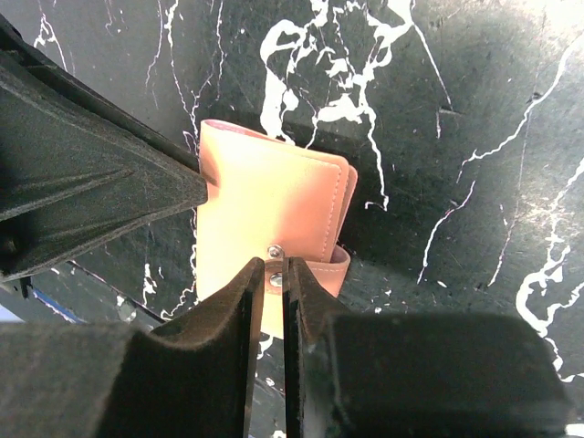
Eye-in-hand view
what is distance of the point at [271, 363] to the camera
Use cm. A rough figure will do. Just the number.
24
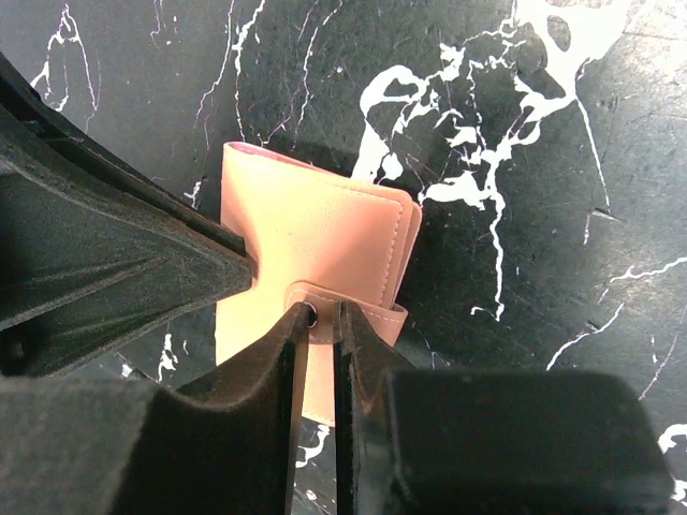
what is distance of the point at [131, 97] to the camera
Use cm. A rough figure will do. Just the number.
18
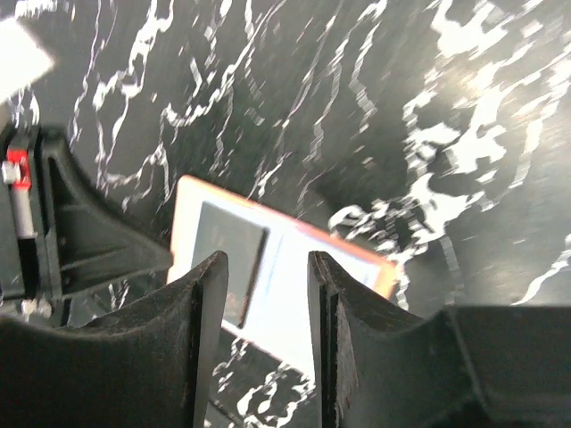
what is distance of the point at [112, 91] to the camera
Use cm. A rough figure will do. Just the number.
27
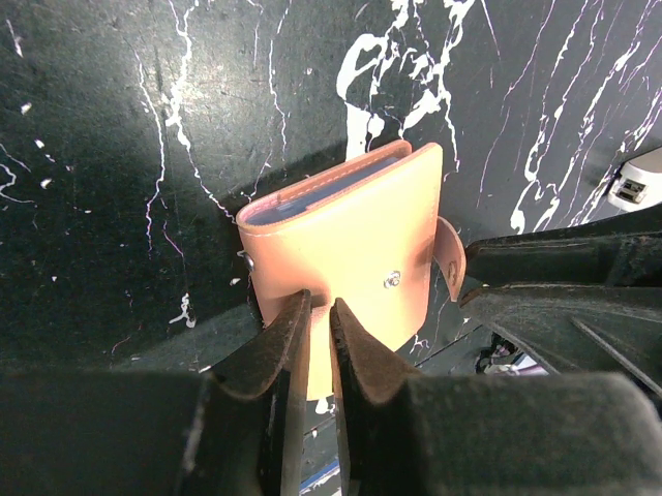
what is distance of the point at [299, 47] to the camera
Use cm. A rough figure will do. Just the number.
11
